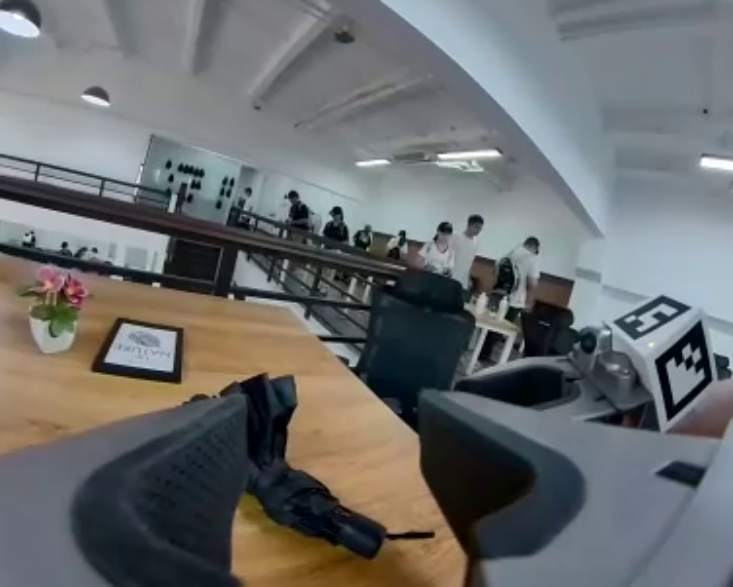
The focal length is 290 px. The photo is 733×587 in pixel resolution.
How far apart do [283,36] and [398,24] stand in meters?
3.150

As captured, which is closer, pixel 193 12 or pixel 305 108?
pixel 193 12

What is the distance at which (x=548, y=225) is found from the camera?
4.111 meters

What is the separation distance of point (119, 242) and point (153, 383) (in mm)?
5156

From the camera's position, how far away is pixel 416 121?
4.299 m

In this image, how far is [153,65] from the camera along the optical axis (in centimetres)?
339.1

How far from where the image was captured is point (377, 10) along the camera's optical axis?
0.980 meters

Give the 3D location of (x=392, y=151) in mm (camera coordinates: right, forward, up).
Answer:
(522, 4988, 2584)

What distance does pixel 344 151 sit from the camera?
5248mm

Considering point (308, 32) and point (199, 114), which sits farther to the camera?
point (199, 114)

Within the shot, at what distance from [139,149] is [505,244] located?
658.6 cm

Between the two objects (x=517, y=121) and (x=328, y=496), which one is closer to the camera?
(x=328, y=496)

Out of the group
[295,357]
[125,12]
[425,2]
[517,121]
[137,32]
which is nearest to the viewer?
[295,357]

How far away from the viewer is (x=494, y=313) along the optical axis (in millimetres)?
2567

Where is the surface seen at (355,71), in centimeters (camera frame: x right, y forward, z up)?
(-8.7, 343.4, 310.4)

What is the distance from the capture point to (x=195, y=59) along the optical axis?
3.520 m

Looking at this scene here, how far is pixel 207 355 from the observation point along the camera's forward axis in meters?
0.563

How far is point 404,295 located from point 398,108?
3.910 m

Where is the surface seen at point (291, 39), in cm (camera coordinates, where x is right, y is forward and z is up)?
(-94.2, 299.7, 338.7)

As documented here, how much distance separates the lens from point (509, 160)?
4.234 metres

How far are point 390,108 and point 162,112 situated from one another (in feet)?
13.158

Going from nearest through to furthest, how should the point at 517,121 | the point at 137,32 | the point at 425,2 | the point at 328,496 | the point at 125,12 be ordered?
1. the point at 328,496
2. the point at 425,2
3. the point at 517,121
4. the point at 125,12
5. the point at 137,32

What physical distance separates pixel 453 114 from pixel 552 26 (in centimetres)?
211.2
